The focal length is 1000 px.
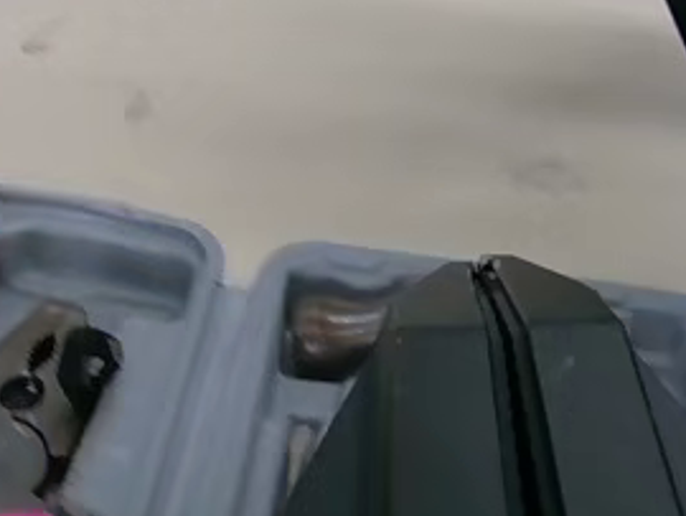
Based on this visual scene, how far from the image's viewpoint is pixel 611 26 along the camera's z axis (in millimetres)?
410

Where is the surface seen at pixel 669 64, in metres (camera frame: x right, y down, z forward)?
(0.130, -0.078, 0.387)

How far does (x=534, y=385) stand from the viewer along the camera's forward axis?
72 millimetres

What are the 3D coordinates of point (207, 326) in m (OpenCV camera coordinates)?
(-0.031, 0.015, 0.231)

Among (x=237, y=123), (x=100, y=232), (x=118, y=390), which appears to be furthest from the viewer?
(x=237, y=123)

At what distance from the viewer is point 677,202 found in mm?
312

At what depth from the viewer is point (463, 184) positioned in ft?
1.015

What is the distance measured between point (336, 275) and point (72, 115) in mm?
127

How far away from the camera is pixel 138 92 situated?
33.4 cm

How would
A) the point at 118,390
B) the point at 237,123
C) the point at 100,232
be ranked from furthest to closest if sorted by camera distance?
the point at 237,123
the point at 100,232
the point at 118,390

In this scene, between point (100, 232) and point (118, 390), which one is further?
point (100, 232)

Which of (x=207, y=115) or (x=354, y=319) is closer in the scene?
(x=354, y=319)

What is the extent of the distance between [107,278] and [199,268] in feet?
0.075

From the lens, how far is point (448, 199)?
30.3 cm

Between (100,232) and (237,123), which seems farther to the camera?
(237,123)

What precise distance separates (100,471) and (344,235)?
4.33 inches

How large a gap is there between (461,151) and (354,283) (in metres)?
0.099

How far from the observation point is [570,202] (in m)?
0.307

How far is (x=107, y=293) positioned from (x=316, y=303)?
0.167 ft

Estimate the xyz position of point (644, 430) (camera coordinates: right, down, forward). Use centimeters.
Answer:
(2.1, 1.2, 6.8)

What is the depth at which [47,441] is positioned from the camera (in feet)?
0.661

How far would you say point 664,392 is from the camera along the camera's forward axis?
0.072 meters
